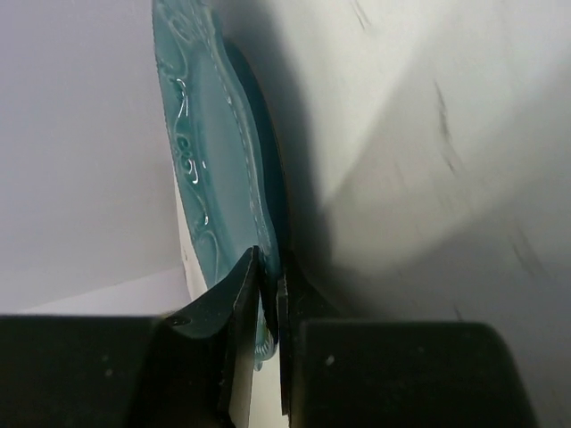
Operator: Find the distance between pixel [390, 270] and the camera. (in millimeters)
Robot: 86 millimeters
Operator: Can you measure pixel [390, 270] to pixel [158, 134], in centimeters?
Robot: 51.2 centimeters
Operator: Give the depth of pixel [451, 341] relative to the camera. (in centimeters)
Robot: 3.2 centimeters
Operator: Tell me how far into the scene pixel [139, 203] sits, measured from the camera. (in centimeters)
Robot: 67.0 centimeters
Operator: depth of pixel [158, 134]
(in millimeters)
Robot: 527 millimeters
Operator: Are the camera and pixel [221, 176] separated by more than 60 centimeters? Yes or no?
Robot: no
